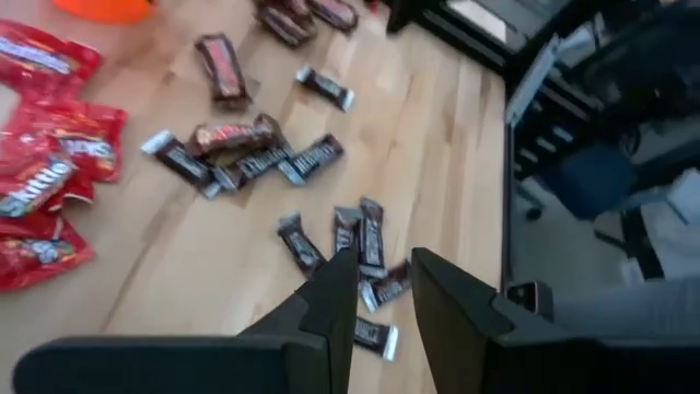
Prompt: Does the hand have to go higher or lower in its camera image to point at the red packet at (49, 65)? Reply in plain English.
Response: Shift up.

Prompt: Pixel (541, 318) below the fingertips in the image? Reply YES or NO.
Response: YES.

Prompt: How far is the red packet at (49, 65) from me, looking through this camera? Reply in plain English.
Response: Close to 30.9 centimeters.

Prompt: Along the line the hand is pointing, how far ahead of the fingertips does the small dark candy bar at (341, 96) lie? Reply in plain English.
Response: That'd be 37.1 centimeters.

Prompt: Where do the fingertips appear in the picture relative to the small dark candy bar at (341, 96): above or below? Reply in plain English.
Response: The fingertips appear below the small dark candy bar at (341, 96) in the picture.

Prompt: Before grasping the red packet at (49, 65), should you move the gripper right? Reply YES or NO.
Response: NO

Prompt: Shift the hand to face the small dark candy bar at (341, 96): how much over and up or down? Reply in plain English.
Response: The move is 2.6 centimeters to the left and 2.5 centimeters up.

